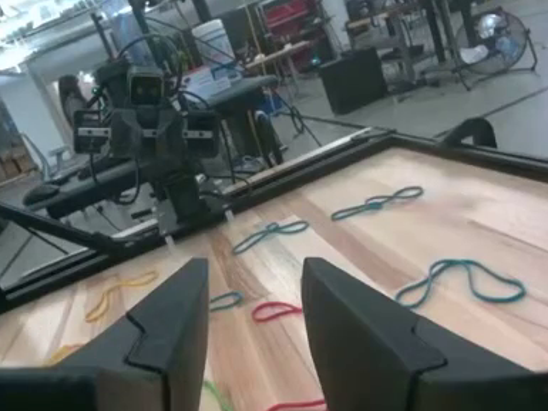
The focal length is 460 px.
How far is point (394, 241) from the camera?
0.53 m

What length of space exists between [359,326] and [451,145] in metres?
0.66

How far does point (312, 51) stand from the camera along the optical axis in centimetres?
476.0

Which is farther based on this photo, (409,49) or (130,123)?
(409,49)

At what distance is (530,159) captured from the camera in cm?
57.3

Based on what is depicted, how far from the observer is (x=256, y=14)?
451.8 cm

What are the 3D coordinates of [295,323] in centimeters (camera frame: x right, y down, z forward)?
(1.8, 11.1, 44.5)

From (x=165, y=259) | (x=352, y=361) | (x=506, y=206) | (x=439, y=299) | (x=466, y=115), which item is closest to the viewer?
(x=352, y=361)

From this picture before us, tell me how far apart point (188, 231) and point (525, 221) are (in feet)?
1.53

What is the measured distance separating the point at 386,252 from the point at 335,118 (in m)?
4.45

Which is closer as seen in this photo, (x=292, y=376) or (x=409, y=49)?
(x=292, y=376)

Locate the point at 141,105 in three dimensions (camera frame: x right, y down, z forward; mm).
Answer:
(-174, -131, 586)

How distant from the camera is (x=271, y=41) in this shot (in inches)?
182.34

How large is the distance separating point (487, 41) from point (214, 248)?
4500 millimetres

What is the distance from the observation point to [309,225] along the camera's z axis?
636mm

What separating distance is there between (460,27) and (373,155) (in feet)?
14.62

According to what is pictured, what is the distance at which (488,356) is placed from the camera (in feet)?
0.22

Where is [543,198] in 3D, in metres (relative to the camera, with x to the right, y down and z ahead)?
(0.273, -0.008, 0.513)

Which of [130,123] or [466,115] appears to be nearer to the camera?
[130,123]

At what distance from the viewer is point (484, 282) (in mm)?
416

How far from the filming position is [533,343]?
341 mm

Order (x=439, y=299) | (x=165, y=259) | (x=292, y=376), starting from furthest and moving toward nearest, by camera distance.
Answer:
1. (x=165, y=259)
2. (x=439, y=299)
3. (x=292, y=376)

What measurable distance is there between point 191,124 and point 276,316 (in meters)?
0.28
